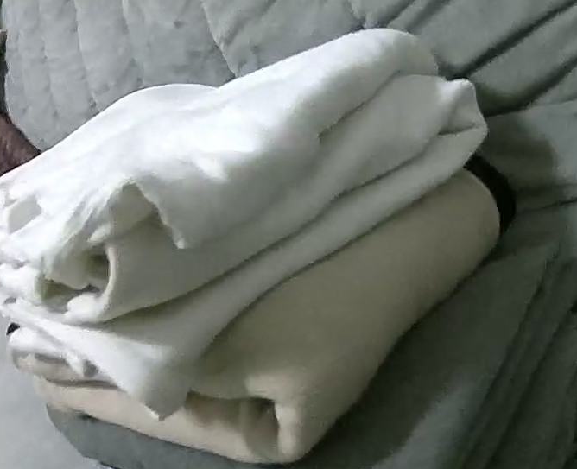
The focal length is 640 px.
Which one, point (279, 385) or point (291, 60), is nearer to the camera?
point (279, 385)

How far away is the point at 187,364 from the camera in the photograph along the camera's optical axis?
0.593 ft

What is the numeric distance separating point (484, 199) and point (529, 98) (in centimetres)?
5.1

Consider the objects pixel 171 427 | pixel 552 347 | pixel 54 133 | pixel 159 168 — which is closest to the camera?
pixel 159 168

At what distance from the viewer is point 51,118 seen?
0.837 meters

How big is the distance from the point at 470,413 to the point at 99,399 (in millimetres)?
169

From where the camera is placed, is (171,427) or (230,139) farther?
(171,427)

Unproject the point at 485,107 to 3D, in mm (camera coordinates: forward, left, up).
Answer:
(287, -89, 61)

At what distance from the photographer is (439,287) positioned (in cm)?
23.5

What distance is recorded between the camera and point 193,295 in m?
0.185

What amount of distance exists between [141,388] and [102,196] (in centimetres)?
5.6

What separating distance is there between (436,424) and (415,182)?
93mm

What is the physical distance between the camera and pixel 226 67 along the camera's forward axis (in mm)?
440

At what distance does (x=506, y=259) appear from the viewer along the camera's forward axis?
0.818ft

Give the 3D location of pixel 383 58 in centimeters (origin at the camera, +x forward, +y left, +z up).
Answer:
(23.6, -3.3, 6.7)

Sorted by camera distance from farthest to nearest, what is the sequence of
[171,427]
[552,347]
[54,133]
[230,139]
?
[54,133], [171,427], [552,347], [230,139]

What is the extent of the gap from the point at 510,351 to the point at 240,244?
0.098m

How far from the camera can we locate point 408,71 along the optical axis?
0.826ft

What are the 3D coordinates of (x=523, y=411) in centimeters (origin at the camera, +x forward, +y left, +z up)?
(20.3, -7.9, -6.0)

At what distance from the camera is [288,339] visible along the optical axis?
7.39 inches

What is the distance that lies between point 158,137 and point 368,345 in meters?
0.095

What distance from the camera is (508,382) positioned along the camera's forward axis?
19.7cm
